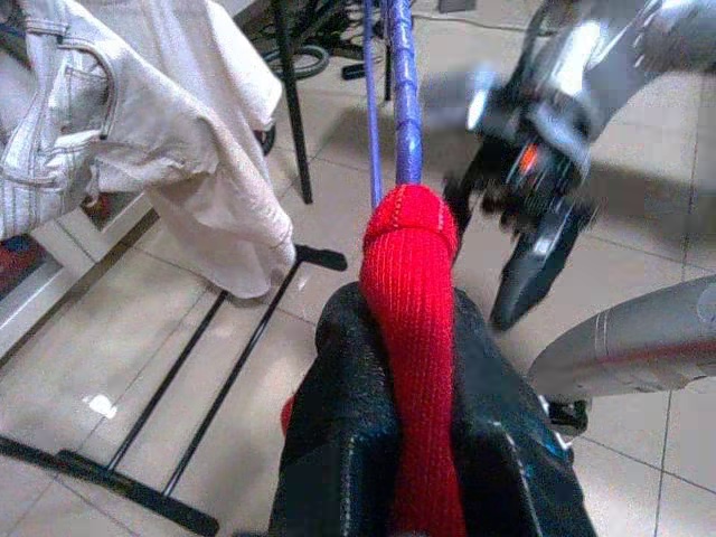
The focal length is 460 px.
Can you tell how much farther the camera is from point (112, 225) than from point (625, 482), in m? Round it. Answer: 0.29 metres.
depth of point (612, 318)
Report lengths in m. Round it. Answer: 0.48 metres.
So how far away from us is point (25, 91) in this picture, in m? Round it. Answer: 0.55 metres.
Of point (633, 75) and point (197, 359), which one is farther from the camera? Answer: Point (197, 359).
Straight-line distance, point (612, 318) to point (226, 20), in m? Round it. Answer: 0.57 metres.
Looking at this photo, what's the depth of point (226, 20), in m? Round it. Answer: 0.55 metres.
